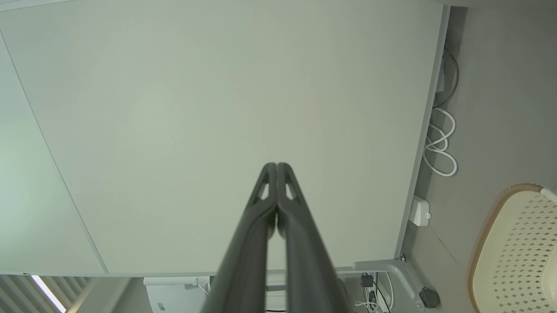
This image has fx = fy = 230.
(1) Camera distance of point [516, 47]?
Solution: around 44.8cm
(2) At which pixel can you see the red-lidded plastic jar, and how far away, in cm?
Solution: red-lidded plastic jar not found
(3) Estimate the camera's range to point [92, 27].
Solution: around 54.8cm
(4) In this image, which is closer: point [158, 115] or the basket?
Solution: the basket
